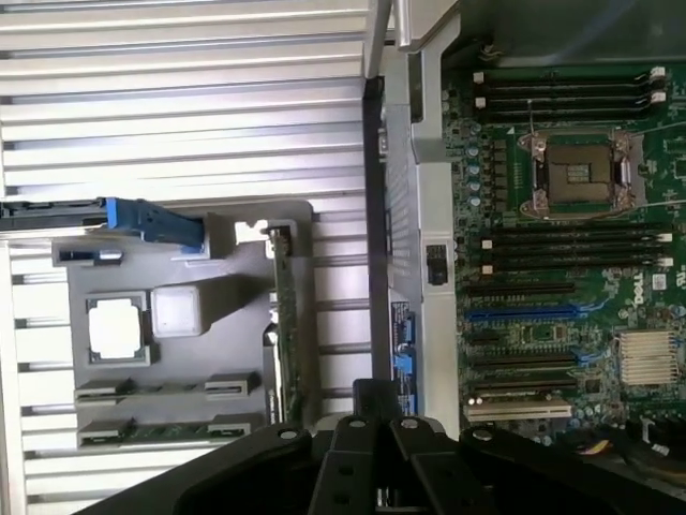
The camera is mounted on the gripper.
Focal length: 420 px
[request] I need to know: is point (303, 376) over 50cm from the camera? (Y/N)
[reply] N
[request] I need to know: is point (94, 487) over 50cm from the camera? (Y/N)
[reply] N
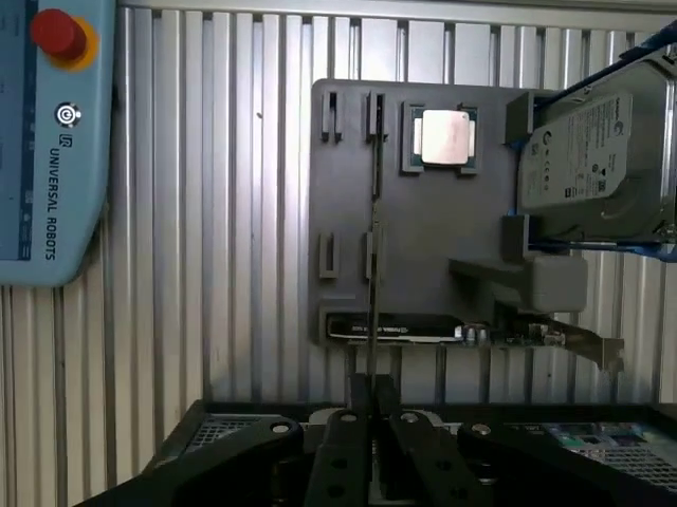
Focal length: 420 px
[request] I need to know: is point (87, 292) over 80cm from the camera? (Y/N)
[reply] N
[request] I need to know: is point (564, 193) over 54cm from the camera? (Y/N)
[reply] N
